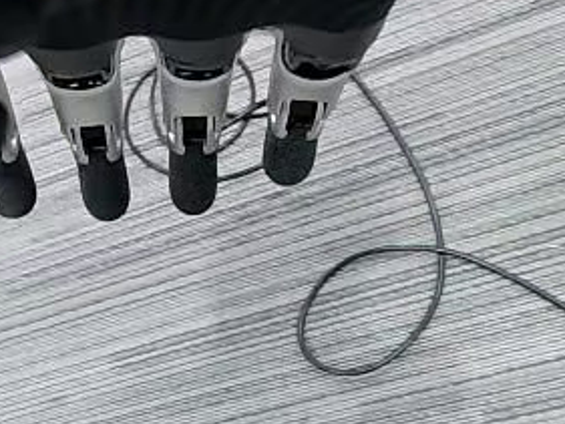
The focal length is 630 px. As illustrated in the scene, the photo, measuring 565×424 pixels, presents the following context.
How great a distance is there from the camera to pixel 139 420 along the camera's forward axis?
2.263ft

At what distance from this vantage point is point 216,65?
4.57 inches

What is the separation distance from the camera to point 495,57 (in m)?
0.70

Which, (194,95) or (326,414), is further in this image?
(326,414)

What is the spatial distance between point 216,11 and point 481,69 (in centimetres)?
66.6

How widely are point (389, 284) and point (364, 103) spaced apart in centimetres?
19.5

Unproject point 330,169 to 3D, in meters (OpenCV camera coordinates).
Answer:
(0.050, -0.044, 0.696)

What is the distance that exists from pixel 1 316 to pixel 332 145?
0.46 metres

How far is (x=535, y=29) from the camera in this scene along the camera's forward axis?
700 millimetres

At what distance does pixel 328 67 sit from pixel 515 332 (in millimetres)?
568

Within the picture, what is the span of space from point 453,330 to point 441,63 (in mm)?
282

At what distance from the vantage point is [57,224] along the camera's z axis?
76.4cm

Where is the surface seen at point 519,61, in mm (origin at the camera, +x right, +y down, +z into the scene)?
(236, -151, 697)

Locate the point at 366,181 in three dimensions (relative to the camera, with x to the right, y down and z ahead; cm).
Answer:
(8.6, -3.0, 68.4)

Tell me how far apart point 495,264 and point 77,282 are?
465mm

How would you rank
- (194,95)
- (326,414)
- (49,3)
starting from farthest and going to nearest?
(326,414)
(194,95)
(49,3)

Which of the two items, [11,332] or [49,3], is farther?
[11,332]

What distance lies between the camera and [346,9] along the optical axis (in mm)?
91

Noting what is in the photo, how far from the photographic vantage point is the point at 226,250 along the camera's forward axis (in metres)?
0.70

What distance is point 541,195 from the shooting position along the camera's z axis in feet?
2.18

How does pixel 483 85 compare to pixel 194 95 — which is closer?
pixel 194 95

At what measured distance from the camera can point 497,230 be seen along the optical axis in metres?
0.67

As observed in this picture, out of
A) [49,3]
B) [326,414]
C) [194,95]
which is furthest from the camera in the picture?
[326,414]
